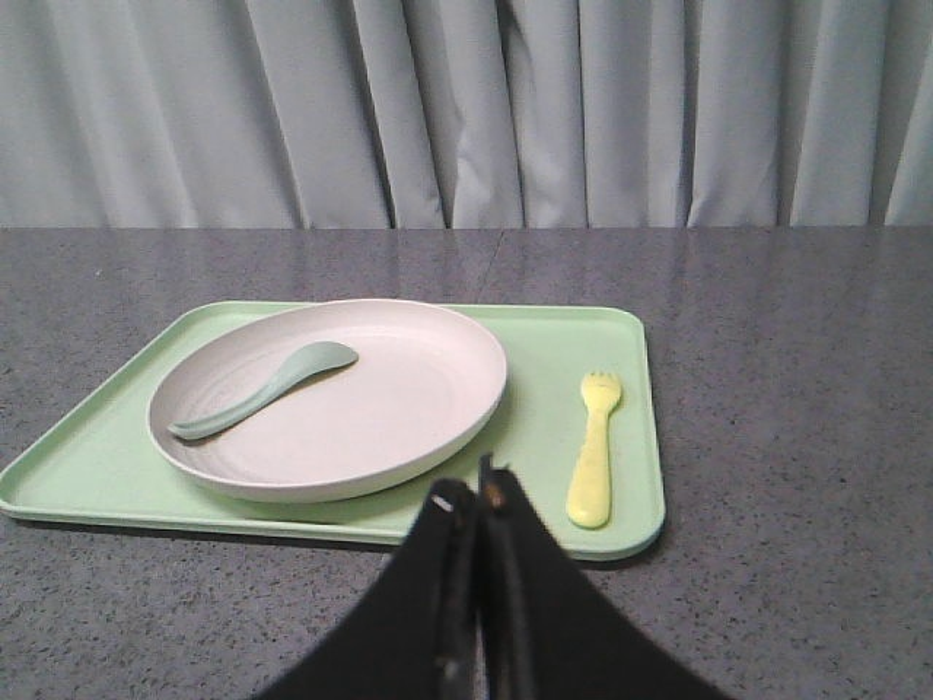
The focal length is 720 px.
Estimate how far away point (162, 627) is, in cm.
33.2
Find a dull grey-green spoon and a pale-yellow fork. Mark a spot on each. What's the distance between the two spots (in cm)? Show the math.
Dull grey-green spoon: at (264, 388), depth ≈ 48.9 cm
Pale-yellow fork: at (596, 445), depth ≈ 41.9 cm
Offset across the image ≈ 21.5 cm
Depth offset = 48.9 - 41.9 = 7.0 cm
Straight-line distance = sqrt(offset across the image^2 + depth offset^2) = sqrt(21.5^2 + 7.0^2) = 22.6 cm
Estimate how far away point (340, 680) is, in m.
0.063
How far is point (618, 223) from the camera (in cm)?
77.8
